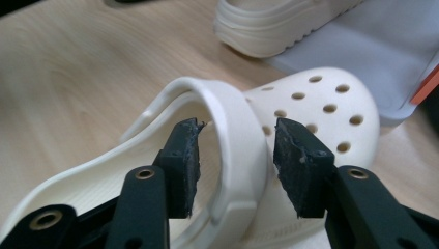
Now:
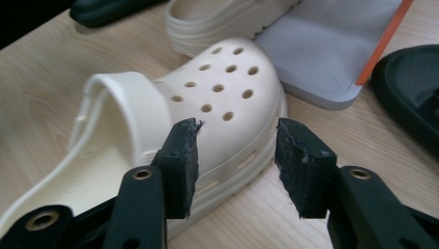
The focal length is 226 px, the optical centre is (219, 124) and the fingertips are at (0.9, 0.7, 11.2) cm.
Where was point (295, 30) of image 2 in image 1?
[343, 38]
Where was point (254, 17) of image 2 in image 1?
[308, 18]
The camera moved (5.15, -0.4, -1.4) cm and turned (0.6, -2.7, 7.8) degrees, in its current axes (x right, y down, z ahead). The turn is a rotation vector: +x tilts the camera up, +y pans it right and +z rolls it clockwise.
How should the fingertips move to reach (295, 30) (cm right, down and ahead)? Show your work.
Same point in image 1: (343, 38)
Lens distortion: small
Without the rotation = (343, 38) rotated by (-0.6, 2.7, -7.8) degrees = (344, 21)
Parallax in x = 344 - 295 = 49 px
Pixels from centre = 344 - 219 = 125 px
Depth = (focal length * move right - pixels from centre * move ahead) / parallax = (226 * 5.15 - 125 * (-1.4)) / 49 = (1163.9 - (-175)) / 49 = 1338.9 / 49 = 27.3 cm
Right of the camera = (x - centre x) * depth / focal length = (295 - 219) * 27.3 / 226 = 9.2 cm
Down from the camera = (y - centre y) * depth / focal length = (30 - 124) * 27.3 / 226 = -11.4 cm
From the fingertips = (right, down, depth) - fingertips = (9.2, -11.4, 27.3) - (0.9, 0.7, 11.2) = (8.3, -12.1, 16.1) cm
Would closing now pinch that exact spot? no
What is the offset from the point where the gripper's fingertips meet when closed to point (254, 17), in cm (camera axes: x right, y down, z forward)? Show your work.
Same point in image 1: (308, 18)
Lens distortion: small
Without the rotation = (308, 18) rotated by (-0.6, 2.7, -7.8) degrees = (305, 7)
Parallax in x = 305 - 254 = 51 px
Pixels from centre = 305 - 219 = 86 px
Depth = (focal length * move right - pixels from centre * move ahead) / parallax = (226 * 5.15 - 86 * (-1.4)) / 51 = (1163.9 - (-120.4)) / 51 = 1284.3 / 51 = 25.2 cm
Right of the camera = (x - centre x) * depth / focal length = (254 - 219) * 25.2 / 226 = 3.9 cm
Down from the camera = (y - centre y) * depth / focal length = (17 - 124) * 25.2 / 226 = -11.9 cm
From the fingertips = (right, down, depth) - fingertips = (3.9, -11.9, 25.2) - (0.9, 0.7, 11.2) = (3.0, -12.6, 14.0) cm
Would closing now pinch that exact spot? no
